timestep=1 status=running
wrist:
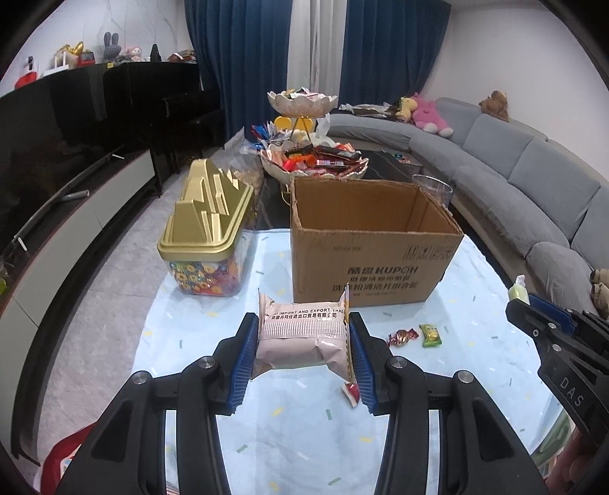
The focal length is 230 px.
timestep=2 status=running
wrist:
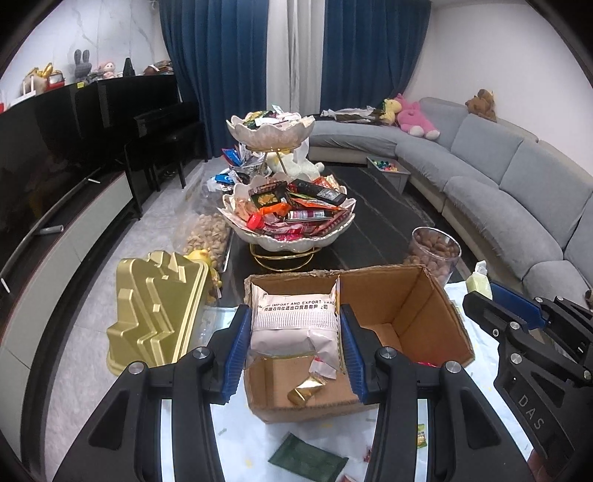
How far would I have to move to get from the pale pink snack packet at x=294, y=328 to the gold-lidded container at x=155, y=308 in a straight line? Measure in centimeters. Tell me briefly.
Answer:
Somewhere around 20.8 centimeters.
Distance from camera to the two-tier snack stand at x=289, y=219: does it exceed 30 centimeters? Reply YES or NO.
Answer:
YES.
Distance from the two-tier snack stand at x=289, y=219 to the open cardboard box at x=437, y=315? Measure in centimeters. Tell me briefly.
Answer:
approx 29.7 centimeters
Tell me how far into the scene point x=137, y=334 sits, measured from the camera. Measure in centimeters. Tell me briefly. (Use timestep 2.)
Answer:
Estimated at 19.6 centimeters.
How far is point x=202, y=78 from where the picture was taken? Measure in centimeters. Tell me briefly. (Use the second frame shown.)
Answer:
The camera is 172.6 centimeters from point x=202, y=78.
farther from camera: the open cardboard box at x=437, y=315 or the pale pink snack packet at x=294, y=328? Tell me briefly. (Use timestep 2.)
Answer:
The open cardboard box sits farther back.
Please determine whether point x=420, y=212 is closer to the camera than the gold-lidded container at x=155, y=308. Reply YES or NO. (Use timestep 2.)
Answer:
NO.
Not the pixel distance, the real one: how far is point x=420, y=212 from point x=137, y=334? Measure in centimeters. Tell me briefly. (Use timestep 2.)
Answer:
It comes to 170.6 centimeters.
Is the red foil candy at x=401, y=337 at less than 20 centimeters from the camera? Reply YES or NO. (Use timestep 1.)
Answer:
NO.
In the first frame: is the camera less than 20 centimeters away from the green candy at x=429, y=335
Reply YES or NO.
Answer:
NO.
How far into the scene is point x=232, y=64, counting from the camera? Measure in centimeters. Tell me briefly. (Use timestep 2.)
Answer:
166.1 centimeters from the camera.
